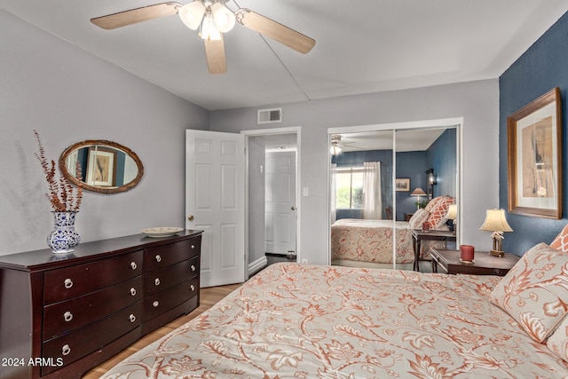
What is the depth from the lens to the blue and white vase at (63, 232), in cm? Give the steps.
Edges: (63, 211), (63, 254)
Actual size across the view ≈ 30.4 cm
Size in the image = 254 − 211 = 43 px
Focal length ≈ 280 px
Distance = focal length × actual size ÷ size in the image = 280 × 30.4 ÷ 43 = 198.0 cm
